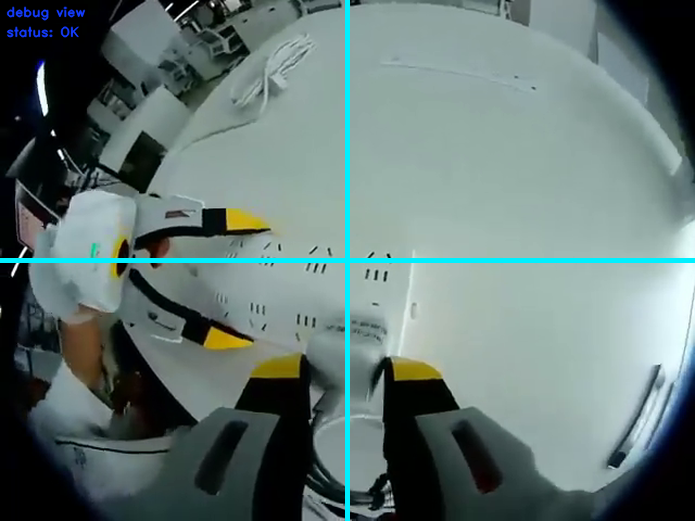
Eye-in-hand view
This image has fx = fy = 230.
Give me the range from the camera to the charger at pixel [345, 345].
Close to 103mm.
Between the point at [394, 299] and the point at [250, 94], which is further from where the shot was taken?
Looks like the point at [250, 94].
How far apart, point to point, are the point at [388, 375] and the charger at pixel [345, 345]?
~24mm
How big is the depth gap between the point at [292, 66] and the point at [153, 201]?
174mm farther.
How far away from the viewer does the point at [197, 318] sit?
About 152mm from the camera.
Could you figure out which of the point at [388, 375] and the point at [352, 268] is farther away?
The point at [352, 268] is deeper.
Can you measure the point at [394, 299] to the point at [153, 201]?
About 207mm, straight-line.
